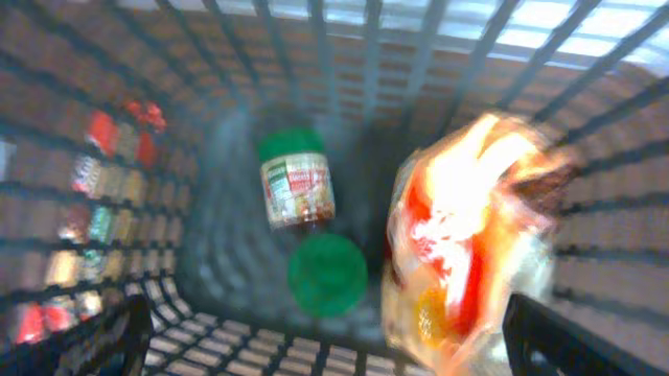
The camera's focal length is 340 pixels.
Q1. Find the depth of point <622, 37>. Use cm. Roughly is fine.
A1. I'd estimate 18 centimeters.

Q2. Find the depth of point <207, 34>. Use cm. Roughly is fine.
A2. I'd estimate 26 centimeters.

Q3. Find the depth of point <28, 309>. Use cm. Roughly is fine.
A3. I'd estimate 22 centimeters.

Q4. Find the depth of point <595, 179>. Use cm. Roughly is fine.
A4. I'd estimate 25 centimeters.

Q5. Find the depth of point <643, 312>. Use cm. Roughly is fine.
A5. I'd estimate 20 centimeters.

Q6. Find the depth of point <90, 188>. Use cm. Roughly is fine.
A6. I'd estimate 26 centimeters.

